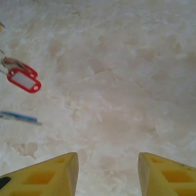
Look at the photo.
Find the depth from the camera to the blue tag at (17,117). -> I'd estimate 333 millimetres.
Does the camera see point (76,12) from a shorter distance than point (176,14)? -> No
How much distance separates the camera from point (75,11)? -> The camera is 381 millimetres from point (75,11).
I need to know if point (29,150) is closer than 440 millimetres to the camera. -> Yes
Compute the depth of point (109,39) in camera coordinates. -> Roughly 319 millimetres.
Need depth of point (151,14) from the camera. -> Maybe 303 millimetres.
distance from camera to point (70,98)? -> Around 303 millimetres.
